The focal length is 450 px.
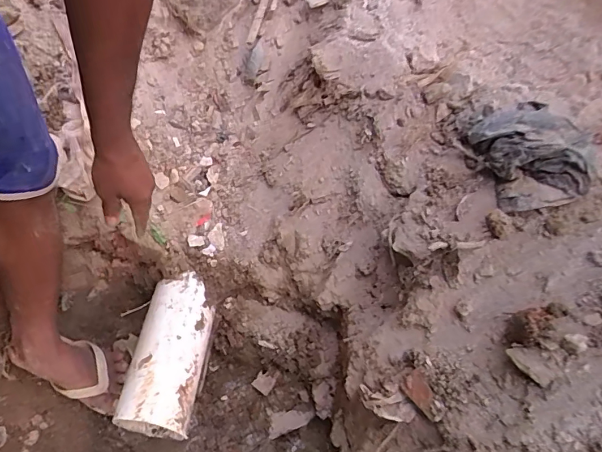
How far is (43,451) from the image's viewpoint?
2.454 feet

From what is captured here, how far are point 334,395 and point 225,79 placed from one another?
0.621 m

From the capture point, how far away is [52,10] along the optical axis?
0.733 m

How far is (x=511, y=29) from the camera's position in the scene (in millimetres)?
709

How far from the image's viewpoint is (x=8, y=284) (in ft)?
2.165

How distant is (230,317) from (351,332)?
0.758 ft

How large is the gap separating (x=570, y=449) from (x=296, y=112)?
609mm

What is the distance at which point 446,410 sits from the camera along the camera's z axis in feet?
1.767

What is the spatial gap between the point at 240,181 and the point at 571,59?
0.549 metres

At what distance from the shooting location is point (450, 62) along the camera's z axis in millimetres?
660

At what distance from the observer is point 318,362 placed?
0.796m

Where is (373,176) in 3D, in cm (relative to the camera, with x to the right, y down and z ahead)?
(11.1, -7.7, 70.5)

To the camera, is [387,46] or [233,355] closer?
[387,46]

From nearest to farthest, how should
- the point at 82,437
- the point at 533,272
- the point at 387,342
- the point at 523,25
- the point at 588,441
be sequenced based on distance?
the point at 588,441
the point at 533,272
the point at 387,342
the point at 523,25
the point at 82,437

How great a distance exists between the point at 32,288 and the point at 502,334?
0.663m

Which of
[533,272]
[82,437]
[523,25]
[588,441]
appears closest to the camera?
[588,441]

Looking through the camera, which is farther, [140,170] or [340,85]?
[340,85]

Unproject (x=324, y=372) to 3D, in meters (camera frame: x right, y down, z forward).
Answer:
(0.040, 0.258, 0.790)

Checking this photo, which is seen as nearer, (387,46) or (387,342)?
(387,342)

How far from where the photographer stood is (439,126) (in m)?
0.657

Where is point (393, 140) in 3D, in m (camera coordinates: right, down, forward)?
(0.136, -0.126, 0.671)

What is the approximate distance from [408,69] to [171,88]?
17.37 inches

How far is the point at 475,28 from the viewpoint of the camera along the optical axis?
718mm
